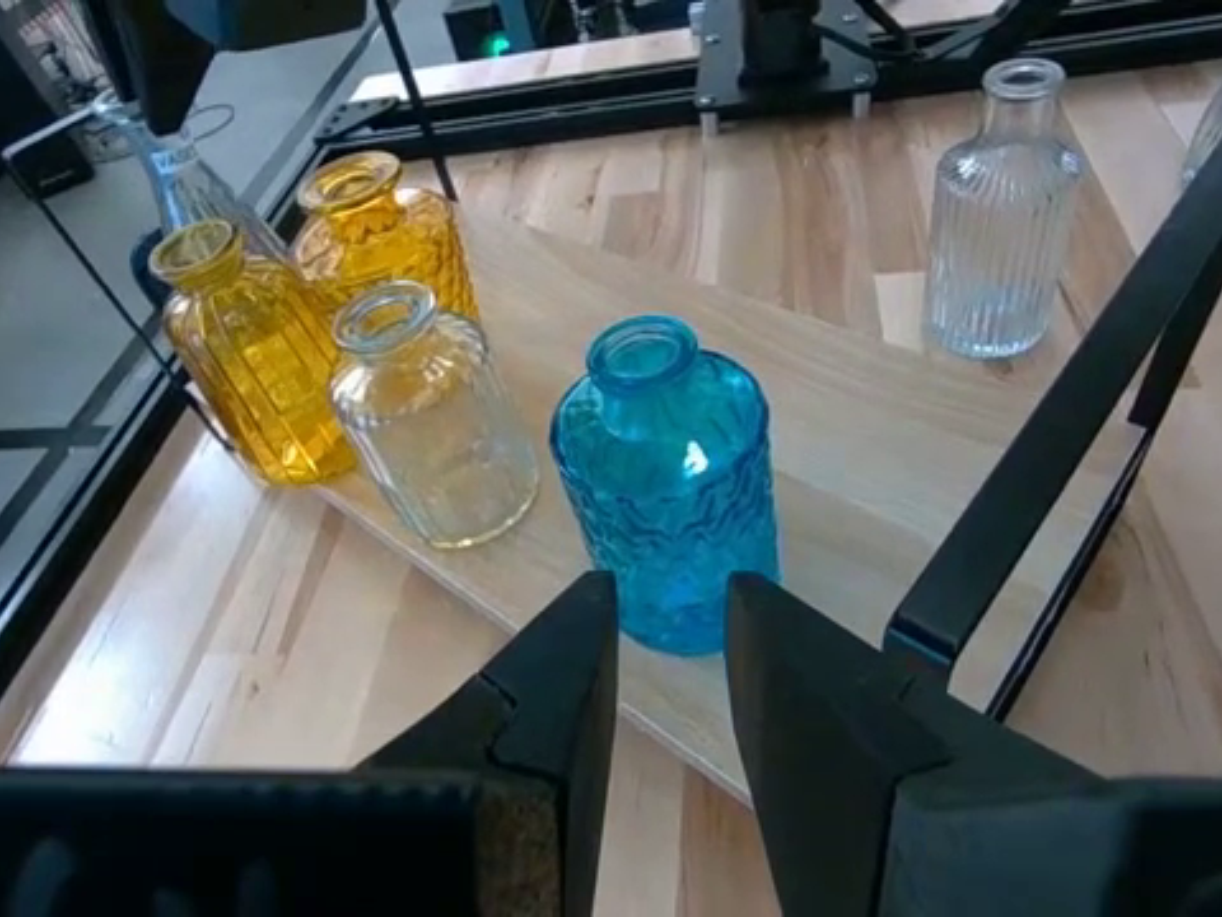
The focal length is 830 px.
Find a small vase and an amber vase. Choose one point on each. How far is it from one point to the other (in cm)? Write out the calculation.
Small vase: at (660, 429), depth ≈ 21.9 cm
Amber vase: at (253, 342), depth ≈ 32.7 cm
Difference in the image plane ≈ 16.0 cm
Depth difference = 32.7 - 21.9 = 10.8 cm
Total distance = √(difference in the image plane² + depth difference²) = √(16.0² + 10.8²) = 19.3 cm
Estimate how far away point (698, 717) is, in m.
0.262
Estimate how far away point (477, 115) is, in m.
0.687
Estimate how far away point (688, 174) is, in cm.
57.2
